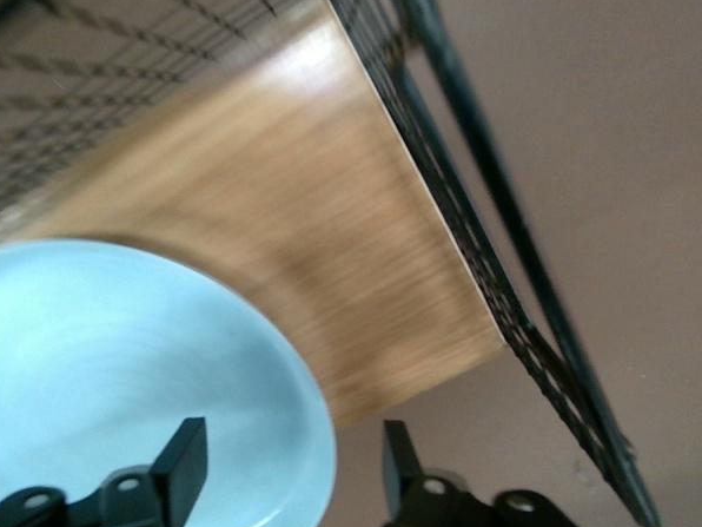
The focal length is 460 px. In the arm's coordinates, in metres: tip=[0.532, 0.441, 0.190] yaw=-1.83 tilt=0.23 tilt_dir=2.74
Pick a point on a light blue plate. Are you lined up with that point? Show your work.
Light blue plate: at (103, 370)
Going straight down, the gripper lands at: (303, 399)
Error right in the picture ≈ -0.085 m
Error up in the picture ≈ 0.009 m
Picture right, in the arm's axes = (cos(yaw), sin(yaw)) = (cos(-1.83), sin(-1.83)) = (-0.256, -0.967)
Picture up, in the arm's axes = (-sin(yaw), cos(yaw)) = (0.967, -0.256)
Move = error right * picture right + error up * picture up = -0.085 * (-0.256, -0.967) + 0.009 * (0.967, -0.256) = (0.030, 0.080) m
New position = tip + move = (0.532, 0.441) + (0.030, 0.080) = (0.562, 0.521) m
Length of the move = sqrt(0.030^2 + 0.080^2) = 0.085 m
Lined up (within 0.02 m)? 0.085 >= 0.02, so no
